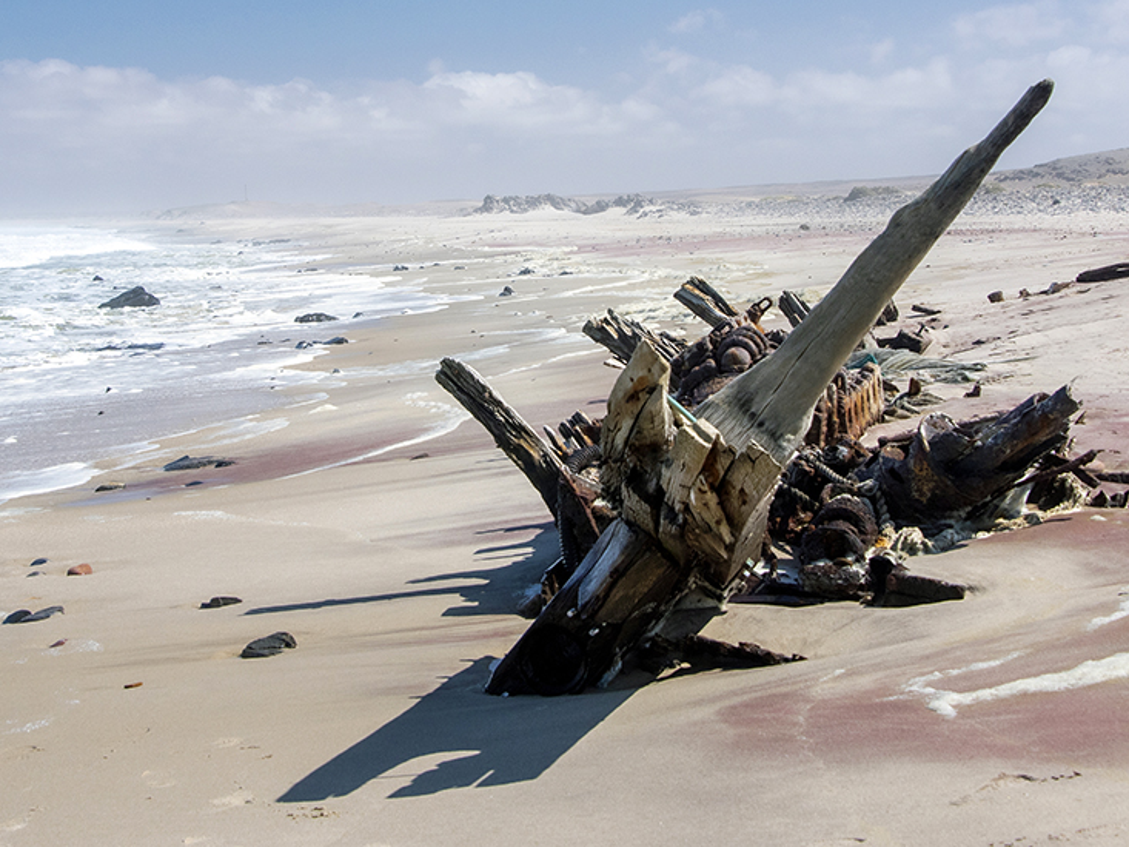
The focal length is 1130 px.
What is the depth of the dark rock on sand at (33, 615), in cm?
568.8
